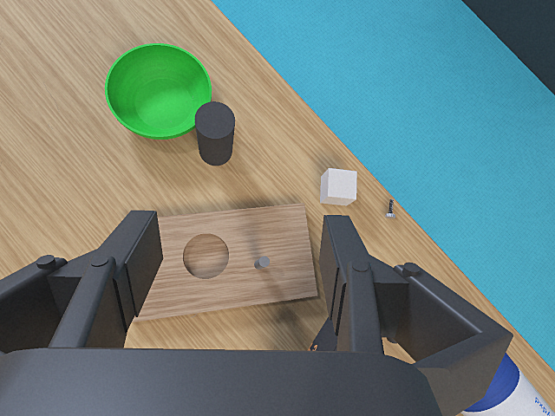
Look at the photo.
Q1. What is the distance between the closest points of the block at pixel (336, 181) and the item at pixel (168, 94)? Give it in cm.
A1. 12.1

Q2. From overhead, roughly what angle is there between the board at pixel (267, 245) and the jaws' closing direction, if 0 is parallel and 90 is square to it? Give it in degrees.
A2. 8

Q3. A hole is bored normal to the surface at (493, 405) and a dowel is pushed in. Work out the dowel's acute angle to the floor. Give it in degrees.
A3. 59

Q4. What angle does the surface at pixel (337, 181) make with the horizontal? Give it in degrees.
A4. 0

